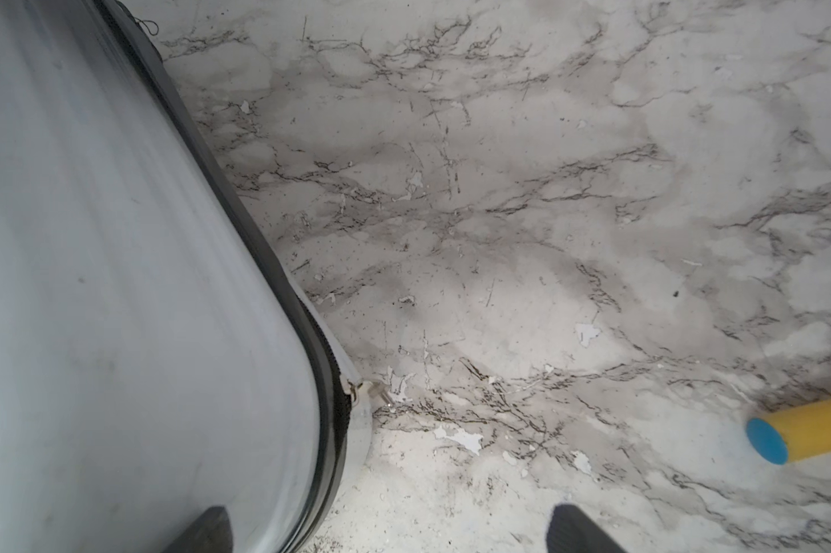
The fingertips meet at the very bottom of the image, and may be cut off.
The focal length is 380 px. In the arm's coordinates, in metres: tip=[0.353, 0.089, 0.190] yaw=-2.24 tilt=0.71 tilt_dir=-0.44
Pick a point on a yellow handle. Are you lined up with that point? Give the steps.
Yellow handle: at (817, 428)
Spot straight below the gripper: (428, 452)
Gap right in the image ≈ 0.213 m
Gap up in the image ≈ 0.019 m
Image right, in the arm's axes = (cos(yaw), sin(yaw)) = (cos(-2.24), sin(-2.24)) = (-0.620, -0.784)
Image up, in the arm's axes = (-sin(yaw), cos(yaw)) = (0.784, -0.620)
Move = gap right × image right + gap up × image up = 0.213 × (-0.620, -0.784) + 0.019 × (0.784, -0.620) = (-0.117, -0.179) m
Target = tip + move = (0.353, 0.089) + (-0.117, -0.179) = (0.236, -0.090) m
Length of the move = √((-0.117)² + (-0.179)²) = 0.214 m
Lined up (within 0.02 m)? 0.214 ≥ 0.02, so no
